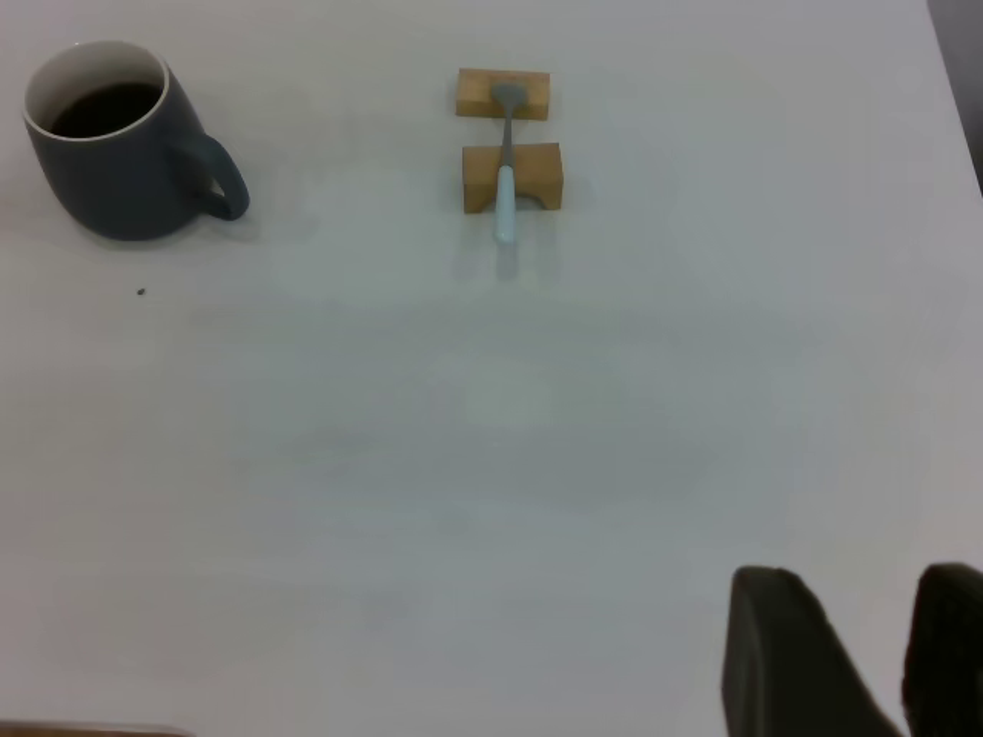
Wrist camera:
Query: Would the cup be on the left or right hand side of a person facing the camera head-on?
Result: right
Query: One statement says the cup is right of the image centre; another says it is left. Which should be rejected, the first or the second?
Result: the first
